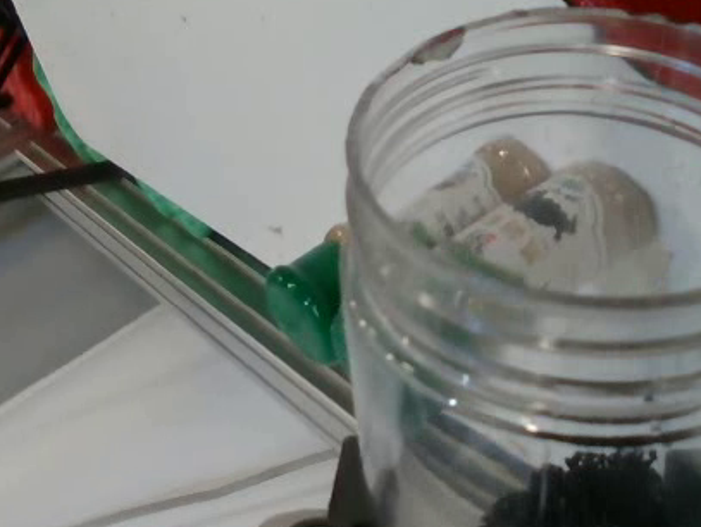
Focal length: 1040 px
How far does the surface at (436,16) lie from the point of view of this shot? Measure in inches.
Around 14.4 in
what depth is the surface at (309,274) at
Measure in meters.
Around 0.325 m
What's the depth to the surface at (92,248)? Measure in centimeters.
Around 105.8 cm
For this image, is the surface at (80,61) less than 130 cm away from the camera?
Yep
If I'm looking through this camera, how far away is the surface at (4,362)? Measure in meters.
Around 0.951 m
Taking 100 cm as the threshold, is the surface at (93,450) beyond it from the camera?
Nope
